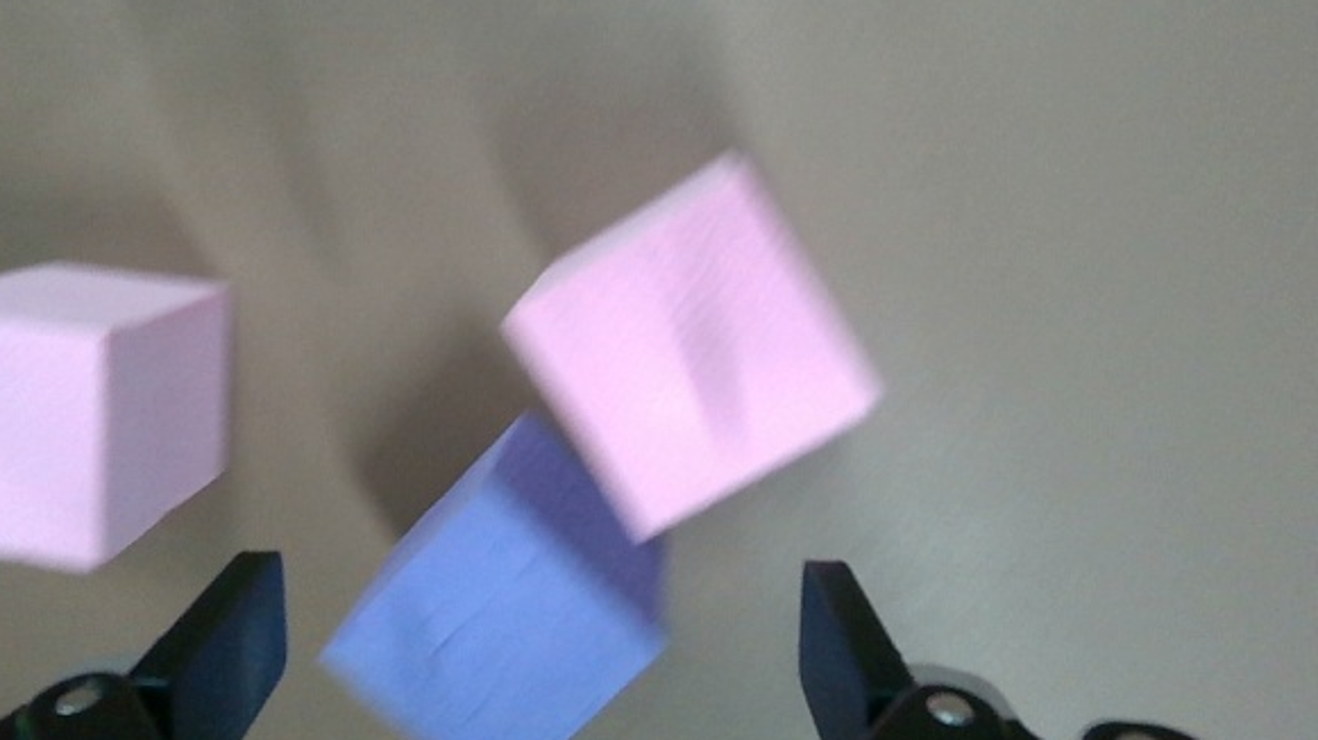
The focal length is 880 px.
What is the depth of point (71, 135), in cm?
26.4
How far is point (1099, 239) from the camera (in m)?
0.241
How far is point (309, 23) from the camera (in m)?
0.252
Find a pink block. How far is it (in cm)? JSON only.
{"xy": [55, 393], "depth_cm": 20.8}
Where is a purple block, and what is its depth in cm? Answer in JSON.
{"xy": [509, 616], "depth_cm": 20.6}
